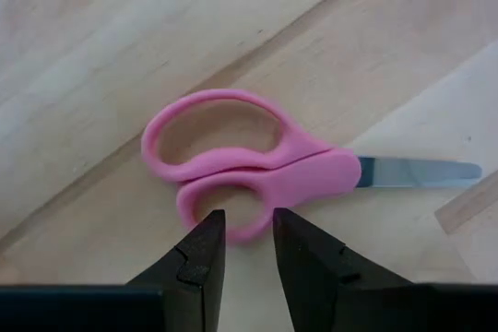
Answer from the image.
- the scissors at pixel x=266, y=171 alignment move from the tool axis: right: 6 millimetres / up: 17 millimetres
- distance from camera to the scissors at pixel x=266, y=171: 110 millimetres
